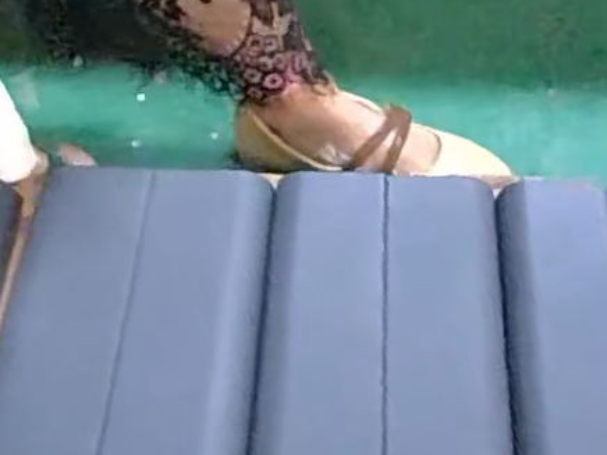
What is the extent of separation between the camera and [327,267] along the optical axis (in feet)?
1.74

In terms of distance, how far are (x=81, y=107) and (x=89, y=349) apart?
360 mm

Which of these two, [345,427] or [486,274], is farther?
[486,274]

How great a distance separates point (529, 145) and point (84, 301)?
0.42 metres

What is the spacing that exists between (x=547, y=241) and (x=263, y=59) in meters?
0.25

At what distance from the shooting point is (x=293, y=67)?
63.8cm

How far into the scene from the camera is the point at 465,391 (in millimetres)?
476

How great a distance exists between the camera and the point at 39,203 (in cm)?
58.6

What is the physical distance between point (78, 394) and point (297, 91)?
27.9 centimetres

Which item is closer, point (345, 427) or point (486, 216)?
point (345, 427)

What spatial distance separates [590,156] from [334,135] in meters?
0.24

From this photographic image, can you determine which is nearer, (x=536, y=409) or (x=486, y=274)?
(x=536, y=409)

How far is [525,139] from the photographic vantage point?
2.487ft

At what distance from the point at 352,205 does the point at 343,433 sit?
154 millimetres

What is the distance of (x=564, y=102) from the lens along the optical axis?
772 mm

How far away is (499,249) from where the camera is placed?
0.53m

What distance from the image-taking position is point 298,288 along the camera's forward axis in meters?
0.53

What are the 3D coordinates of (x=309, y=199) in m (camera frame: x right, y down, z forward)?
(0.006, -0.018, 0.558)

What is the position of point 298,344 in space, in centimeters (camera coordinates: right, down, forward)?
(-0.1, 6.9, 50.2)

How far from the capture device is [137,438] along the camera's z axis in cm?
46.8

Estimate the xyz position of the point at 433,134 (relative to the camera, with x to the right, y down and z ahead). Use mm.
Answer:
(109, -78, 697)
